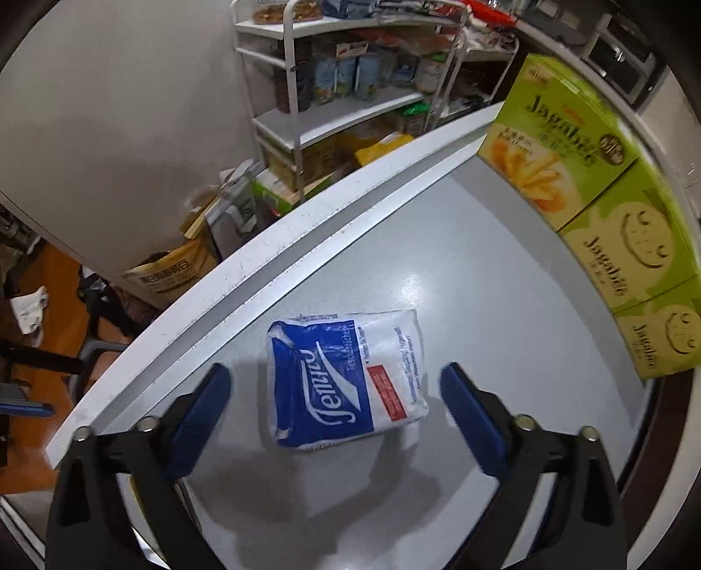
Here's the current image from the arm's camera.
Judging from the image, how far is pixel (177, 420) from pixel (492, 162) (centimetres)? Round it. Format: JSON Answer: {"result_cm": 27}
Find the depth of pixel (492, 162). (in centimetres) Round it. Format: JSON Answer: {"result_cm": 19}
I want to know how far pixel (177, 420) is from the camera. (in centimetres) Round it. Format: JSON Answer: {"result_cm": 7}
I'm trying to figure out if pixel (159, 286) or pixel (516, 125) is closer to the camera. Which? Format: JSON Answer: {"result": "pixel (516, 125)"}
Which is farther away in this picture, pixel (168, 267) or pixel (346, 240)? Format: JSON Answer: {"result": "pixel (168, 267)"}
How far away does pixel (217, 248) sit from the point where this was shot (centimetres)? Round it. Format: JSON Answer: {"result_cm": 66}
